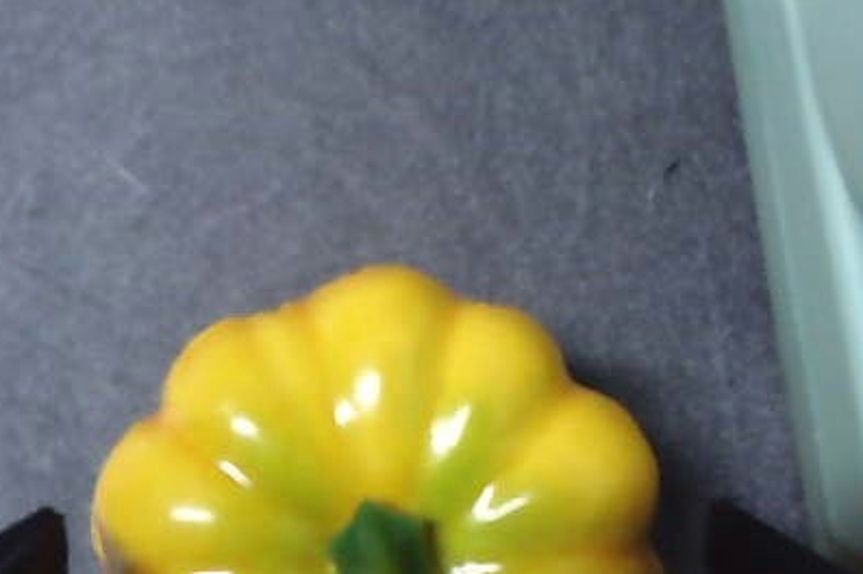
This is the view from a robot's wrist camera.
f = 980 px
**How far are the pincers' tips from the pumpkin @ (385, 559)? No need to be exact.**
0.01 m

